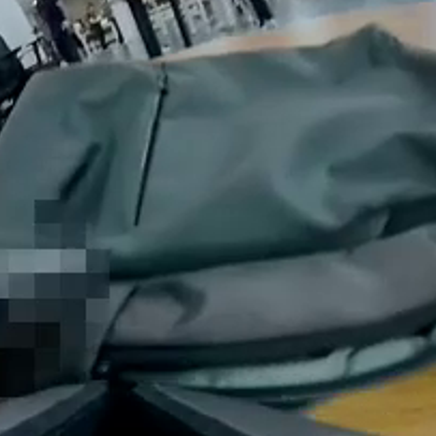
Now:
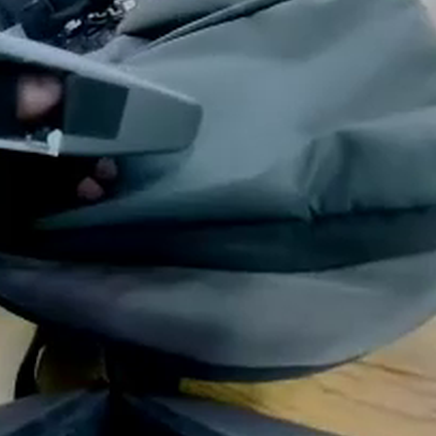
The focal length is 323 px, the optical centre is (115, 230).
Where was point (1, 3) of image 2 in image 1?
out of view
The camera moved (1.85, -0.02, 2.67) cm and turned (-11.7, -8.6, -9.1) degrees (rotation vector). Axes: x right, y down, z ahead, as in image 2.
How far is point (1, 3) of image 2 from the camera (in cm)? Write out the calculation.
Same point in image 1: out of view, so can't triangulate
Depth ≈ 254.5 cm
